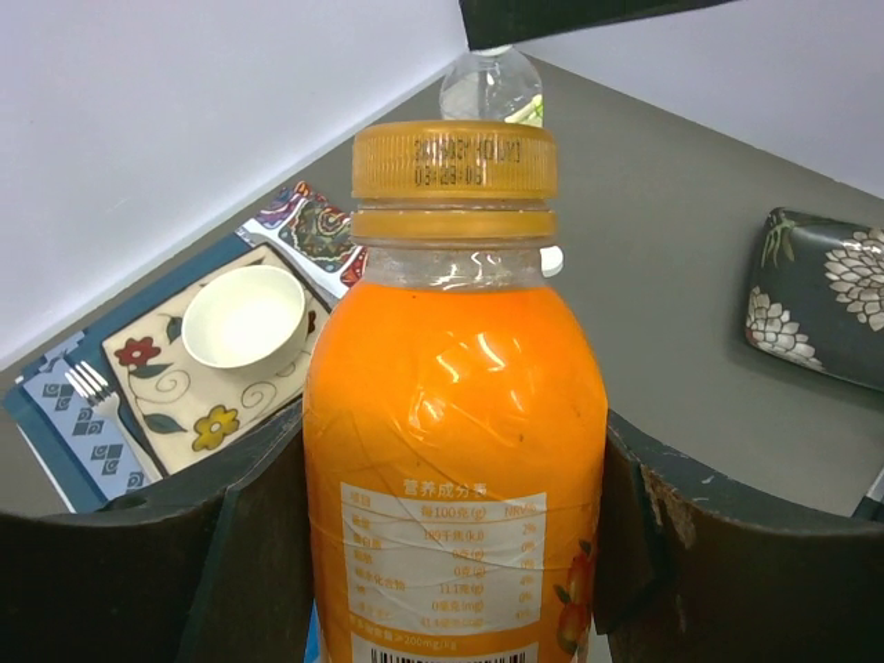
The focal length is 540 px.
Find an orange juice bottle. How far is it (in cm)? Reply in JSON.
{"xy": [456, 406], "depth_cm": 8.4}
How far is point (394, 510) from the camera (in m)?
0.09
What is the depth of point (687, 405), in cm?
48.3
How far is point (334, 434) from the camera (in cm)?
9.1
